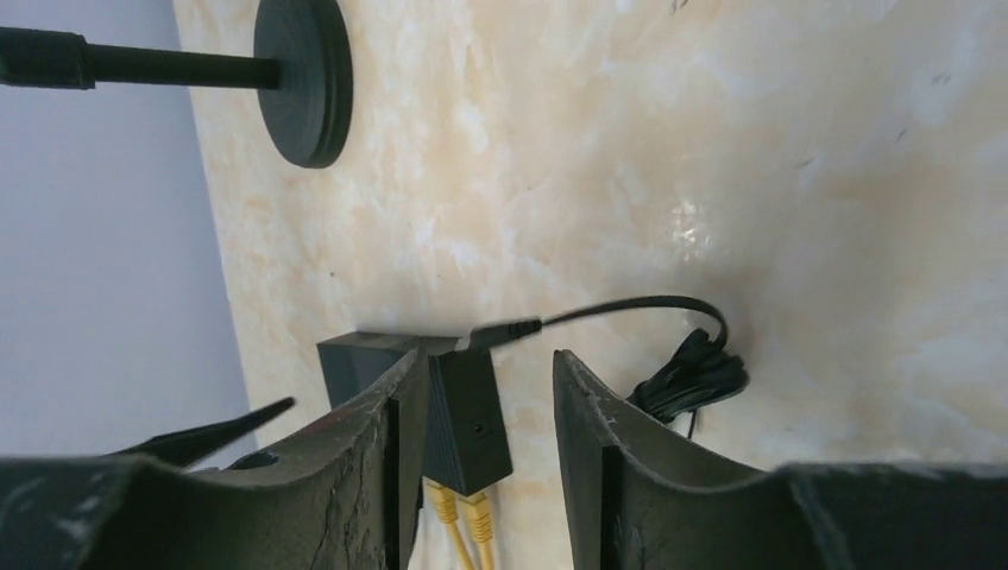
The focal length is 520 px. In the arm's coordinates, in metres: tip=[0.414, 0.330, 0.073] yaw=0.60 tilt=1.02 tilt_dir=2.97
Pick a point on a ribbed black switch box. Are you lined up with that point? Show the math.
Ribbed black switch box: at (467, 456)
Spot straight below the gripper: (604, 324)
Offset right in the picture ≈ -0.055 m
Offset up in the picture ≈ -0.070 m
Picture right, in the arm's axes = (cos(yaw), sin(yaw)) = (cos(0.60), sin(0.60)) = (0.825, 0.565)
Picture up, in the arm's axes = (-sin(yaw), cos(yaw)) = (-0.565, 0.825)
Move = offset right × picture right + offset up × picture up = -0.055 × (0.825, 0.565) + (-0.070) × (-0.565, 0.825) = (-0.006, -0.089) m
Goal = tip + move = (0.414, 0.330) + (-0.006, -0.089) = (0.408, 0.241) m
Length of the move = √((-0.006)² + (-0.089)²) = 0.089 m
Lined up (within 0.02 m)? 0.089 ≥ 0.02, so no
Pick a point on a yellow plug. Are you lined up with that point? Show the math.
Yellow plug: at (477, 513)
Spot straight below the gripper: (604, 324)
Offset right in the picture ≈ -0.059 m
Offset up in the picture ≈ -0.106 m
Picture right, in the arm's axes = (cos(yaw), sin(yaw)) = (cos(0.60), sin(0.60)) = (0.825, 0.565)
Picture up, in the arm's axes = (-sin(yaw), cos(yaw)) = (-0.565, 0.825)
Move = offset right × picture right + offset up × picture up = -0.059 × (0.825, 0.565) + (-0.106) × (-0.565, 0.825) = (0.011, -0.121) m
Goal = tip + move = (0.414, 0.330) + (0.011, -0.121) = (0.425, 0.209) m
Length of the move = √(0.011² + (-0.121)²) = 0.121 m
Lined up (within 0.02 m)? 0.121 ≥ 0.02, so no
